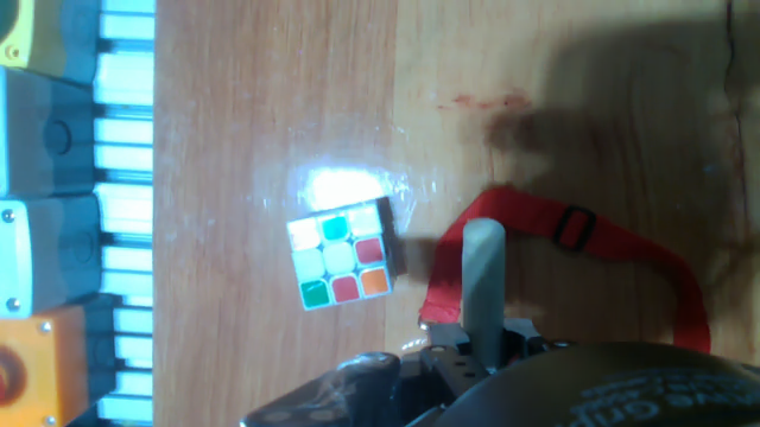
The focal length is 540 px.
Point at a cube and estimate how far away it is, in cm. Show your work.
Location: (341, 237)
Endpoints: (335, 209), (354, 300)
Apparent size = sqrt((354 - 335)**2 + (300 - 209)**2) = 93 px
Physical size ~ 5.6 cm
Depth = focal length * physical size / apparent size = 540 * 5.6 / 93 = 32.5 cm
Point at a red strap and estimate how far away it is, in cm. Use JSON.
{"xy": [529, 214], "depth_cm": 36.0}
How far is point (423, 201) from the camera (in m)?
0.368
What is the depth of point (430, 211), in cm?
36.9
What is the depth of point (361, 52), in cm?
36.3
